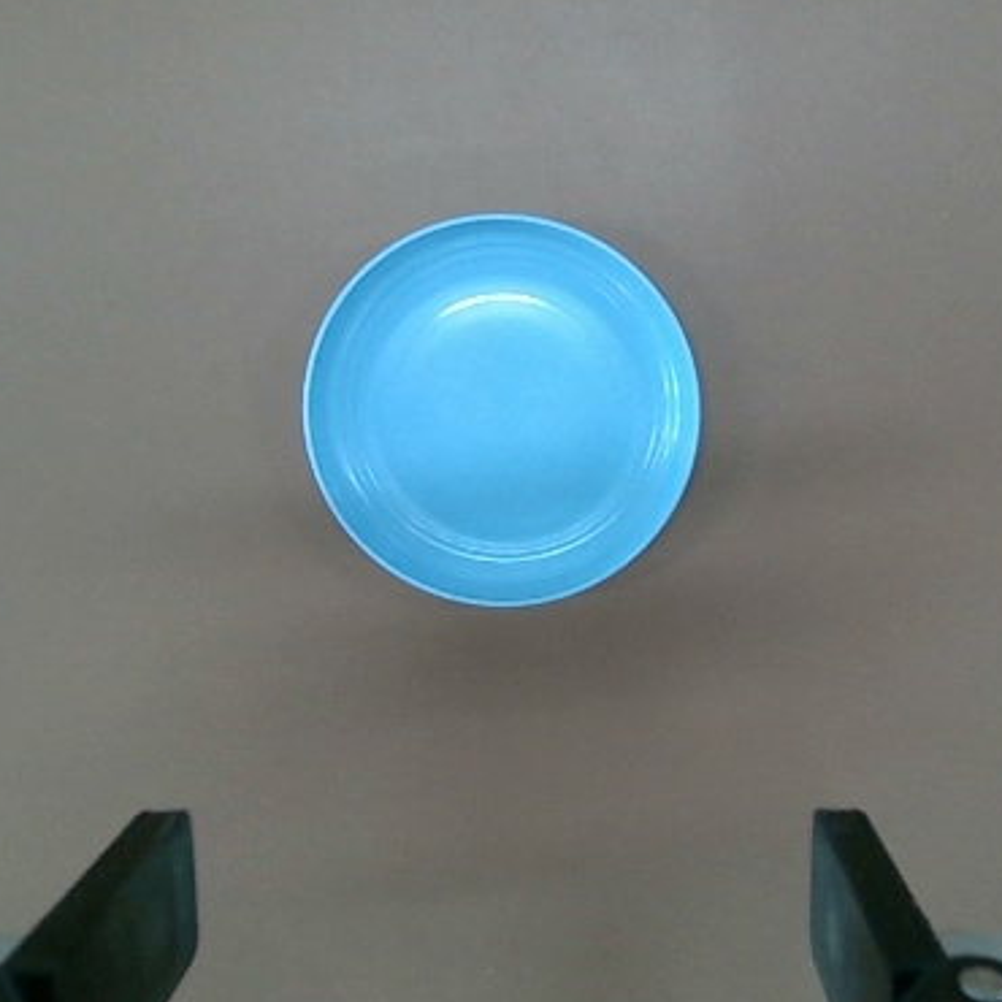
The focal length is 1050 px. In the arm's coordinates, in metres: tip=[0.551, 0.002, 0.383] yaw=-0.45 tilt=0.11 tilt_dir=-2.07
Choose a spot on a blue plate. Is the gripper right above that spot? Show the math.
Blue plate: pixel (499, 383)
Where the gripper would land: (555, 412)
Offset right in the picture ≈ -0.028 m
Offset up in the picture ≈ 0.015 m
Picture right, in the arm's axes = (cos(yaw), sin(yaw)) = (cos(-0.45), sin(-0.45)) = (0.900, -0.435)
Picture up, in the arm's axes = (-sin(yaw), cos(yaw)) = (0.435, 0.900)
Move = offset right × picture right + offset up × picture up = -0.028 × (0.900, -0.435) + 0.015 × (0.435, 0.900) = (-0.019, 0.026) m
Goal = tip + move = (0.551, 0.002) + (-0.019, 0.026) = (0.532, 0.028) m
Length of the move = √((-0.019)² + 0.026²) = 0.032 m
Lined up (within 0.02 m)? 0.032 ≥ 0.02, so no
